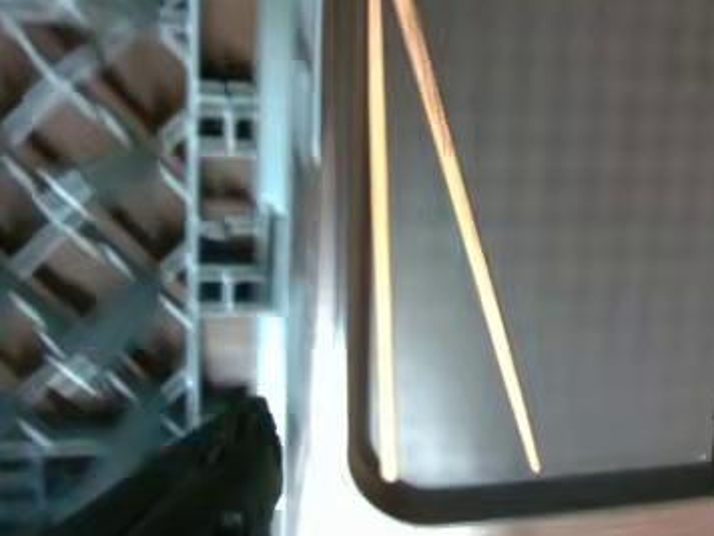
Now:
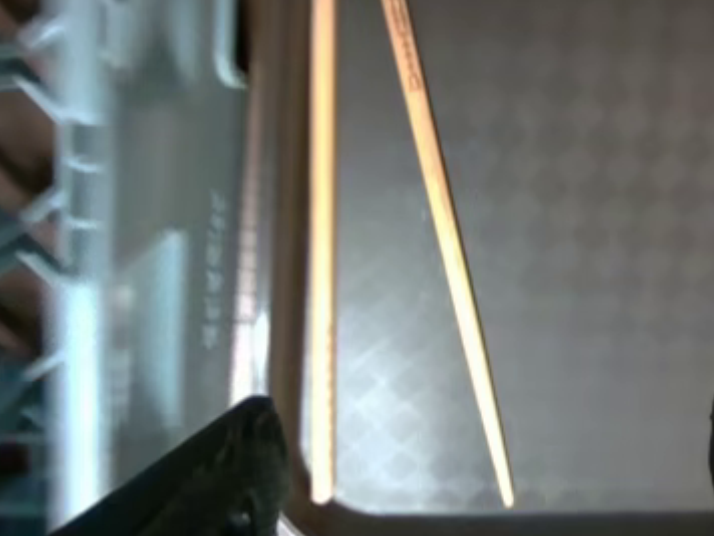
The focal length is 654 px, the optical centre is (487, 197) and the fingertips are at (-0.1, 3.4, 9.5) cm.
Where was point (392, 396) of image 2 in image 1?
[438, 390]
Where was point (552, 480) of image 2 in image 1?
[569, 449]
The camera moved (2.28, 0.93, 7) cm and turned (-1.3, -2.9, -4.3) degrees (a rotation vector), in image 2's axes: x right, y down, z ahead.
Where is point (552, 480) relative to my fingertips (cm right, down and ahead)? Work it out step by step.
Same point in image 1: (569, 449)
Lens distortion: small
Without the rotation = (569, 449) rotated by (1.3, 2.9, 4.3) degrees = (583, 440)
Parallax in y = 440 - 480 = -40 px
Pixels from centre = 440 - 197 = 243 px
Depth = (focal length · move down - pixels from centre · move ahead) / parallax = (654 · 0.93 - 243 · 7) / (-40) = (608.22 - 1701) / (-40) = -1092.78 / (-40) = 27.3 cm
Right of the camera = (x - centre x) · depth / focal length = (552 - 487) · 27.3 / 654 = 2.7 cm
Down from the camera = (y - centre y) · depth / focal length = (480 - 197) · 27.3 / 654 = 11.8 cm
Offset = (right, down, depth) - fingertips = (2.7, 11.8, 27.3) - (-0.1, 3.4, 9.5) = (2.8, 8.4, 17.8) cm
Between the fingers? no
